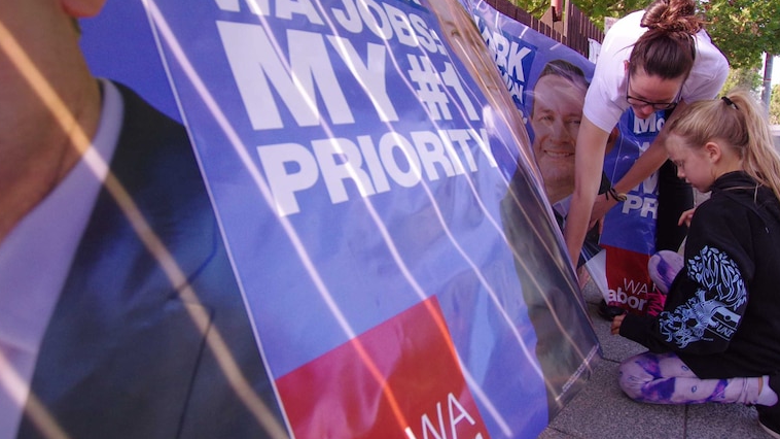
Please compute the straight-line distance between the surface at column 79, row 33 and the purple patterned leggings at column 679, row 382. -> About 144.4 cm
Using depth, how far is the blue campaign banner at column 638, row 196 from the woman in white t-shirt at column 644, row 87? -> About 62.5 cm
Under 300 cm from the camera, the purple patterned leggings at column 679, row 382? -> Yes
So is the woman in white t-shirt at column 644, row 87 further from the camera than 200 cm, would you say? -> No
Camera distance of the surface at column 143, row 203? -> About 74.9 cm
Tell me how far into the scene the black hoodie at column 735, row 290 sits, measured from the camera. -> About 147.1 cm
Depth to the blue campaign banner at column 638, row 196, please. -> About 220.7 cm
